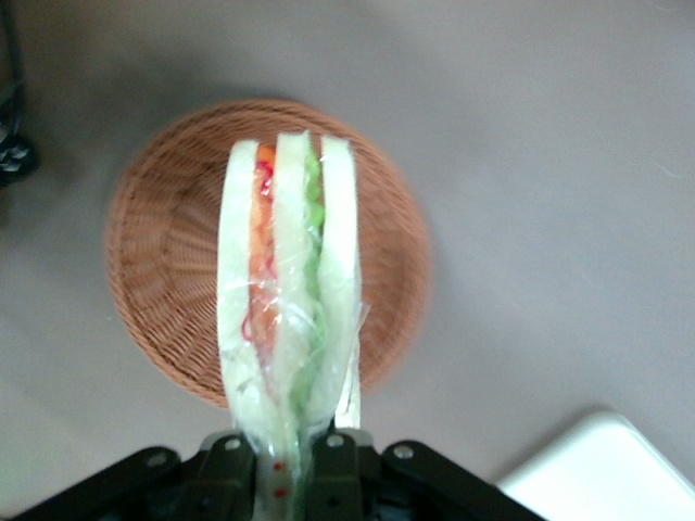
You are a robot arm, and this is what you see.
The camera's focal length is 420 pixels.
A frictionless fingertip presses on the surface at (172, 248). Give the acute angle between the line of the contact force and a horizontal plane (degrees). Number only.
80
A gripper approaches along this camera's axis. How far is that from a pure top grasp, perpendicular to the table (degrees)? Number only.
15
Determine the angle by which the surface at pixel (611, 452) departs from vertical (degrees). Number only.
89
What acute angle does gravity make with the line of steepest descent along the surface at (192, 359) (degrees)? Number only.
35
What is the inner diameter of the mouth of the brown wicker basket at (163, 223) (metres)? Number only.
0.268
